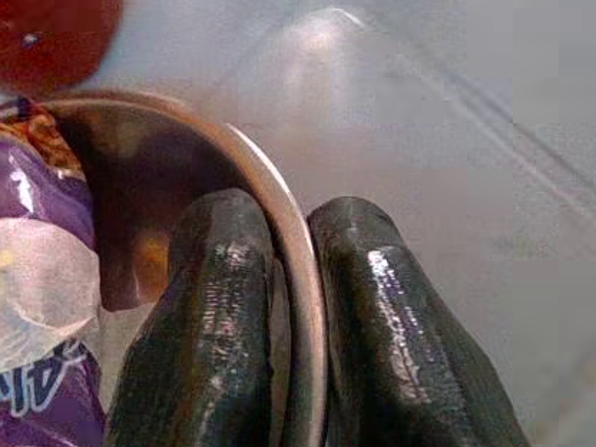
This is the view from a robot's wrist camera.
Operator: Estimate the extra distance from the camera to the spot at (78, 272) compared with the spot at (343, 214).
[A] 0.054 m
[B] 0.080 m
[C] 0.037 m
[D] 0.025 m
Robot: D
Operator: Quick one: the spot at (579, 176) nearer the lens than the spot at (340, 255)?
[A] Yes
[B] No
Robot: B
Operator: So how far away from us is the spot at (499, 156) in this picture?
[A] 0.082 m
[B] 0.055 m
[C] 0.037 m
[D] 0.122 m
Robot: D
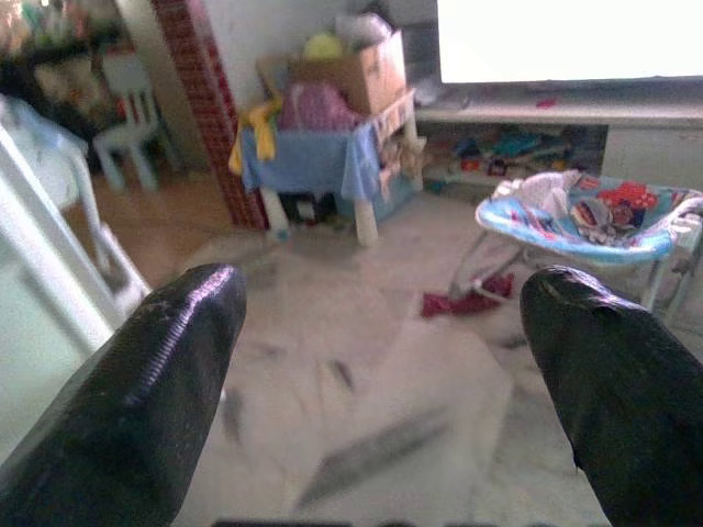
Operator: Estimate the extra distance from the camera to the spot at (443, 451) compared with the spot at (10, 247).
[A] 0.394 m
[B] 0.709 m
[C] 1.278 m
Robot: A
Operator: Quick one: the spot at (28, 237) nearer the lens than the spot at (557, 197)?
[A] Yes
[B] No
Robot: A
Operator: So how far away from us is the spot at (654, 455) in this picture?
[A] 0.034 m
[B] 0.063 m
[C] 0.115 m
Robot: B
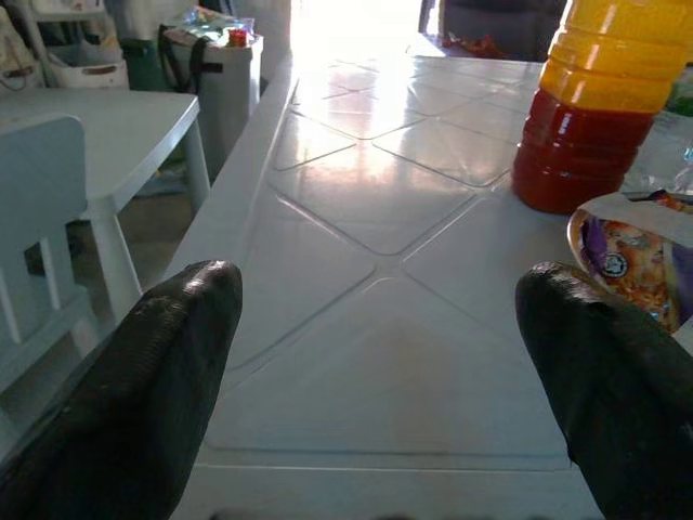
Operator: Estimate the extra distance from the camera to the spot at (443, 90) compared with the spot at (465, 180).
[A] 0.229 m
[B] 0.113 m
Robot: A
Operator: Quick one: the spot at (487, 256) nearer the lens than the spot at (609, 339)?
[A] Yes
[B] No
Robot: B
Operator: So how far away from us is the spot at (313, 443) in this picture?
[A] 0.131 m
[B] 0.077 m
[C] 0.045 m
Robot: A
